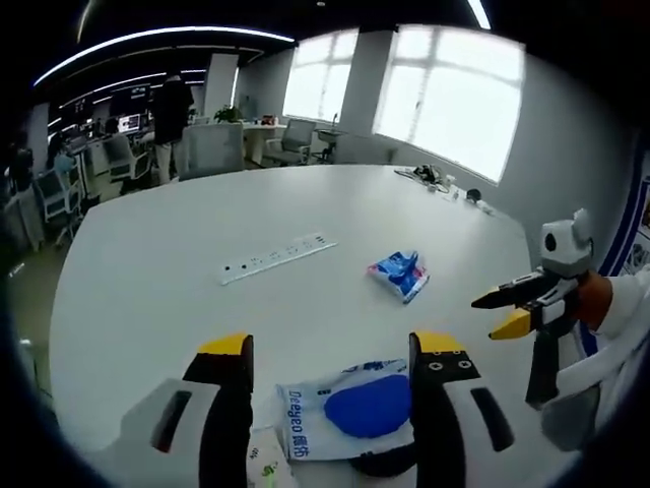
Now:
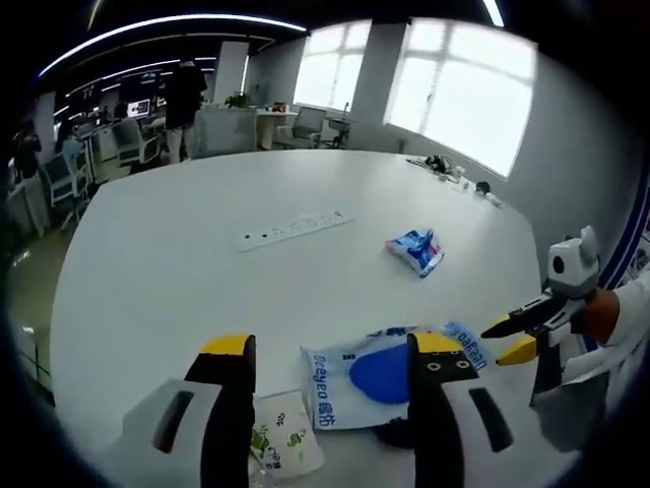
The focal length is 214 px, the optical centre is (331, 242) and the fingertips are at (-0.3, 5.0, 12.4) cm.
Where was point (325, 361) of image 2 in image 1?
[301, 396]
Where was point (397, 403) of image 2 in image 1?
[370, 437]
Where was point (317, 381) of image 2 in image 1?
[292, 417]
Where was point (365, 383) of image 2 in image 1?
[340, 418]
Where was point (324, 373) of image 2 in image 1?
[299, 409]
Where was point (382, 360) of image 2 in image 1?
[358, 395]
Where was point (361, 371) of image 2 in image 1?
[336, 406]
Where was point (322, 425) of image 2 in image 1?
[297, 456]
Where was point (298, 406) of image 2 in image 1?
[271, 441]
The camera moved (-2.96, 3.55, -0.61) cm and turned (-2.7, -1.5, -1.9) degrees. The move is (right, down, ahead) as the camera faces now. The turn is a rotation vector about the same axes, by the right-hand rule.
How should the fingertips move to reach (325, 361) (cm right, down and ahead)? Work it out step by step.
Same point in image 1: (301, 396)
Lens distortion: too large to triangulate
Depth ~ 22.0 cm
Right of the camera ~ -0.7 cm
Down from the camera ~ 13.8 cm
Offset = (right, down, depth) - fingertips = (-0.7, 13.8, 22.0) - (-0.3, 5.0, 12.4) = (-0.4, 8.8, 9.6) cm
Would closing now pinch that exact spot? no
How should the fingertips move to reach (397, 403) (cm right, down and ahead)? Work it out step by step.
Same point in image 1: (370, 437)
Lens distortion: too large to triangulate
Depth ~ 16.6 cm
Right of the camera ~ 6.8 cm
Down from the camera ~ 16.5 cm
Offset = (right, down, depth) - fingertips = (6.8, 16.5, 16.6) - (-0.3, 5.0, 12.4) = (7.1, 11.5, 4.2) cm
Would closing now pinch that exact spot? no
